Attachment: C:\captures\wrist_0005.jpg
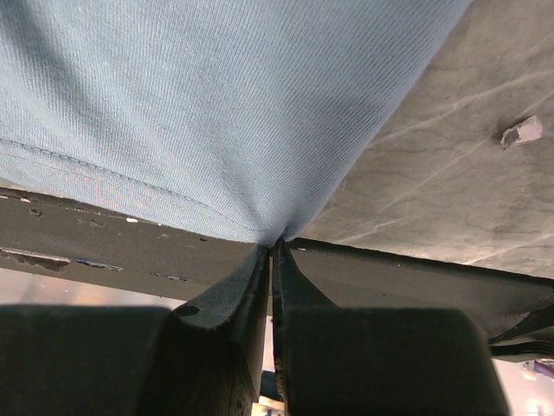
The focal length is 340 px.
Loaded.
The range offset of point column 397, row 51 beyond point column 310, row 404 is 3.7 cm.
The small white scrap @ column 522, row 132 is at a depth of 7.7 cm.
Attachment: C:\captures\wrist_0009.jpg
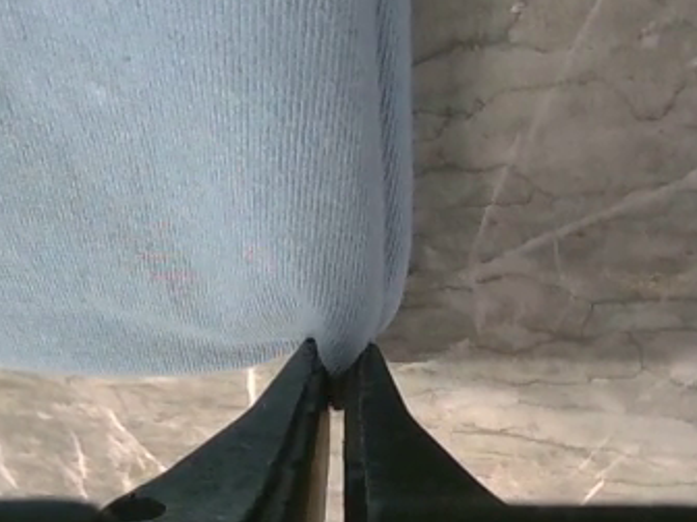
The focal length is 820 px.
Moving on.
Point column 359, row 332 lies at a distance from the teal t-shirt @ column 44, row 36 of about 6.4 cm.
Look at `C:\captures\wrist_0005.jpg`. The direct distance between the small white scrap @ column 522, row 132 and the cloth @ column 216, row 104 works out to 7.2 cm.
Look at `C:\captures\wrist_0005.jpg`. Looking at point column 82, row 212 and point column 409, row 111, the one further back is point column 82, row 212.
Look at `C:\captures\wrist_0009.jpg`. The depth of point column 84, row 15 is 9.9 cm.
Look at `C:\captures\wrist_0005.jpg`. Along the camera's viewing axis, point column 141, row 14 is 6.8 cm out.
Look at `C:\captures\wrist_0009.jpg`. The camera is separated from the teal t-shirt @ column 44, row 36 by 10.3 cm.
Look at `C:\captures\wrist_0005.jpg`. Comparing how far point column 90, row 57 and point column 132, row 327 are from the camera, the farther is point column 90, row 57.
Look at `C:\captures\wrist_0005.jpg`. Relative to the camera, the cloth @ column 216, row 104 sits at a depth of 8.4 cm.
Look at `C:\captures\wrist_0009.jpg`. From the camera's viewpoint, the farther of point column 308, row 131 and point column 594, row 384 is point column 594, row 384.
